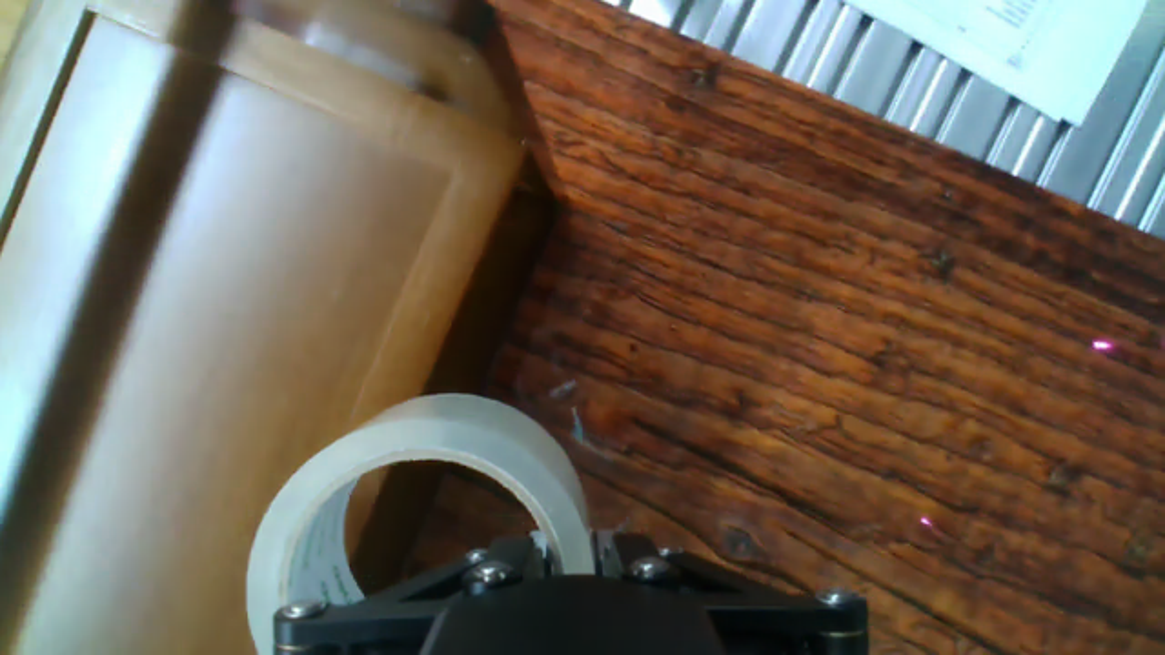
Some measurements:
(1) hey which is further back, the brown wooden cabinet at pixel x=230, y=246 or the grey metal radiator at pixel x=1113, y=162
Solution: the grey metal radiator
